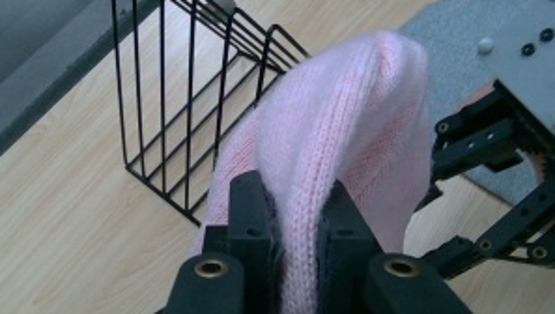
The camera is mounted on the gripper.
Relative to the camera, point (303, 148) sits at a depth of 9 centimetres.
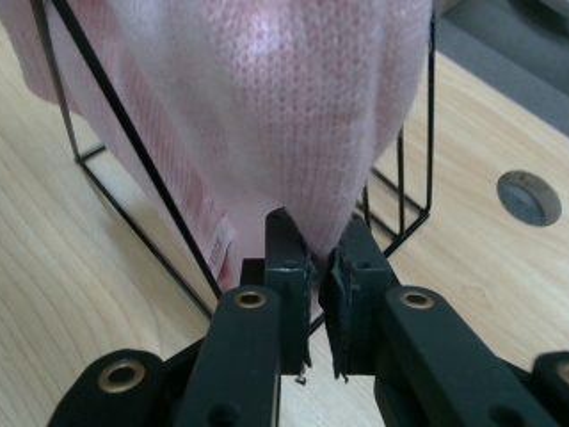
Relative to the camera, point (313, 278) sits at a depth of 9 centimetres.
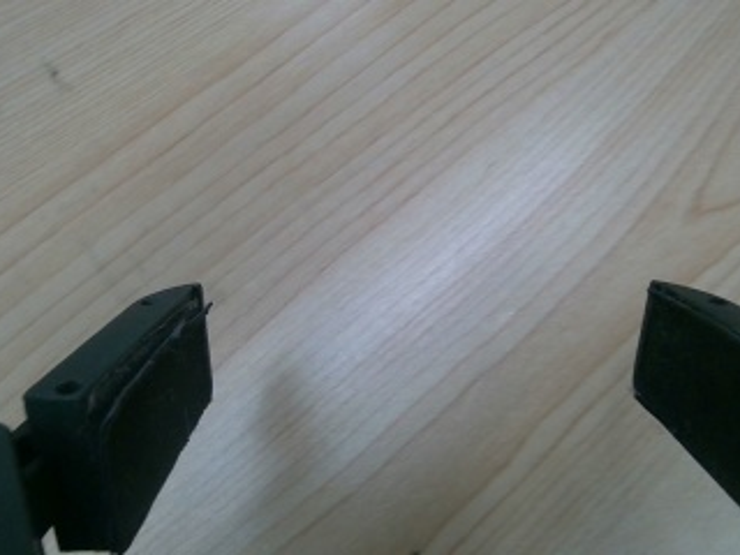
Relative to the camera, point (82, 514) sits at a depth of 6 centimetres.
